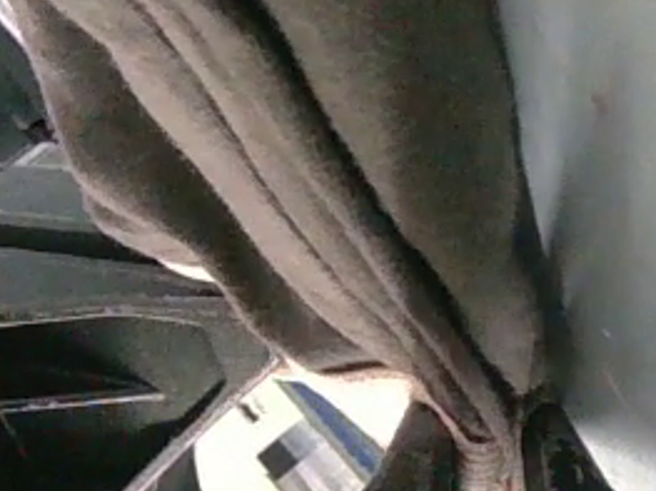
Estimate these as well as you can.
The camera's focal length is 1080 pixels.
> Say whether point (245, 285) is located less than 5.7 cm from the camera that shot this. Return a boolean.
false
> Is point (28, 83) or is point (355, 175) the farther one from the camera?
point (28, 83)
> Point (644, 193) is how far from the camera? Report lengths in cm. Roughly is fine.
9 cm
> is point (190, 377) more distant from the lens than point (340, 178)
Return a boolean.
true
> point (203, 292) further than 30 cm from cam
Return a boolean.
false
> How much is the distance from point (203, 292) to point (190, 377)? Report lengths in cm. Roughly is fine.
2 cm
